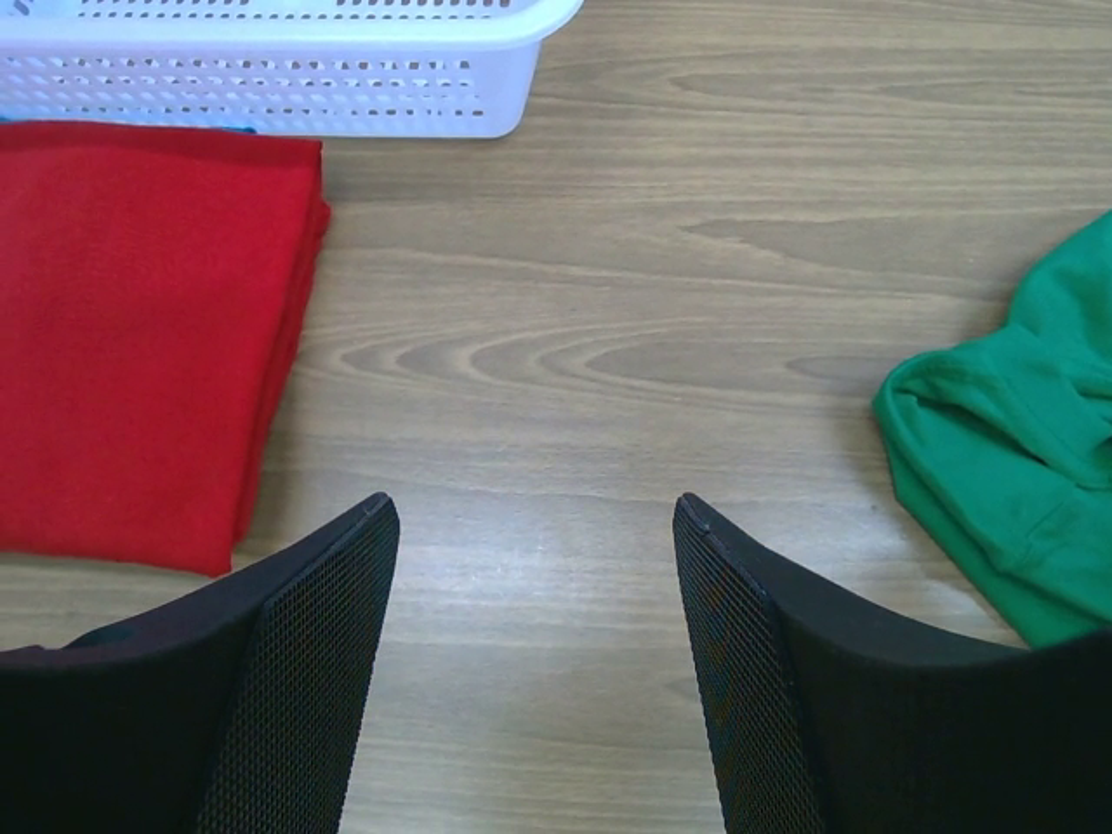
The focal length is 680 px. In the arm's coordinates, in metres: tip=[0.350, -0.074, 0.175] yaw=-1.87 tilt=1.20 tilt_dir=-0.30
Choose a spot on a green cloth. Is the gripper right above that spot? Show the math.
Green cloth: at (994, 421)
Where the gripper would land: (551, 584)
Error right in the image ≈ 0.188 m
Error up in the image ≈ 0.062 m
Image right, in the arm's axes = (cos(yaw), sin(yaw)) = (cos(-1.87), sin(-1.87)) = (-0.295, -0.956)
Image up, in the arm's axes = (-sin(yaw), cos(yaw)) = (0.956, -0.295)
Move = error right × image right + error up × image up = 0.188 × (-0.295, -0.956) + 0.062 × (0.956, -0.295) = (0.004, -0.198) m
Target = tip + move = (0.350, -0.074) + (0.004, -0.198) = (0.354, -0.272) m
Length of the move = √(0.004² + (-0.198)²) = 0.198 m
Lined up (within 0.02 m)? 0.198 ≥ 0.02, so no
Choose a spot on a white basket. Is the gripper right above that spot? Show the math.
White basket: at (310, 68)
Where the gripper would land: (551, 584)
Error right in the image ≈ -0.102 m
Error up in the image ≈ 0.207 m
Image right, in the arm's axes = (cos(yaw), sin(yaw)) = (cos(-1.87), sin(-1.87)) = (-0.295, -0.956)
Image up, in the arm's axes = (-sin(yaw), cos(yaw)) = (0.956, -0.295)
Move = error right × image right + error up × image up = -0.102 × (-0.295, -0.956) + 0.207 × (0.956, -0.295) = (0.228, 0.036) m
Target = tip + move = (0.350, -0.074) + (0.228, 0.036) = (0.578, -0.038) m
Length of the move = √(0.228² + 0.036²) = 0.231 m
Lined up (within 0.02 m)? 0.231 ≥ 0.02, so no
